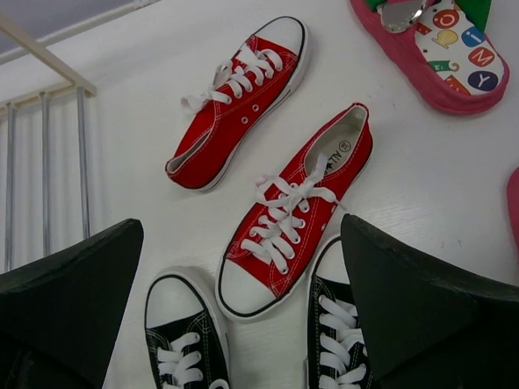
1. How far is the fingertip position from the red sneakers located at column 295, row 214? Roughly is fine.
roughly 195 millimeters
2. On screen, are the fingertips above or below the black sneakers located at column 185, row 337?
The fingertips appear above the black sneakers located at column 185, row 337 in the photo.
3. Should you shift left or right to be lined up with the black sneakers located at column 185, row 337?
Hmm, left.
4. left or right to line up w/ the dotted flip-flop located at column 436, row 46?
Confirmed: right.
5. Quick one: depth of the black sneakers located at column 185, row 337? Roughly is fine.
Looks like 333 millimeters.
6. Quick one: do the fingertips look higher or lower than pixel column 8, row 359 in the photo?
The fingertips are higher in the photo.
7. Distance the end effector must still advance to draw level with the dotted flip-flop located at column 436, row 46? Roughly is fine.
It's 263 millimeters.
